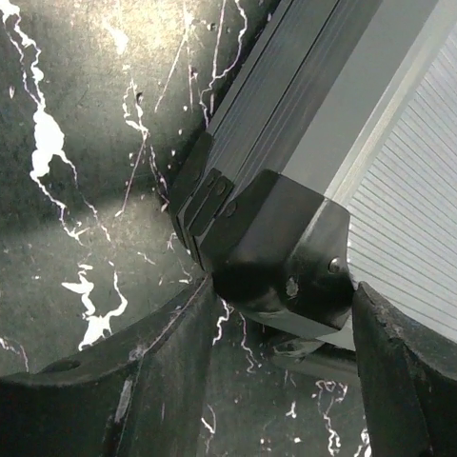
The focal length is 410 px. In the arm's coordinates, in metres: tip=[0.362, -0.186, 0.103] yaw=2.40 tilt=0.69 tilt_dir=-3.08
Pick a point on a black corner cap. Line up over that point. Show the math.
Black corner cap: pixel (283, 257)
Spot straight below the gripper: (282, 281)
Gap right in the picture: about -0.006 m
Gap up in the picture: about 0.016 m
Picture right, in the arm's axes = (cos(yaw), sin(yaw)) = (cos(2.40), sin(2.40)) = (-0.737, 0.675)
Picture up, in the arm's axes = (-sin(yaw), cos(yaw)) = (-0.675, -0.737)
Move = gap right * picture right + gap up * picture up = -0.006 * (-0.737, 0.675) + 0.016 * (-0.675, -0.737) = (-0.006, -0.016) m
Target = tip + move = (0.362, -0.186) + (-0.006, -0.016) = (0.356, -0.202) m
Length of the move = sqrt((-0.006)^2 + (-0.016)^2) = 0.017 m
Lined up to begin with (within 0.02 m)? 0.017 < 0.02, so yes
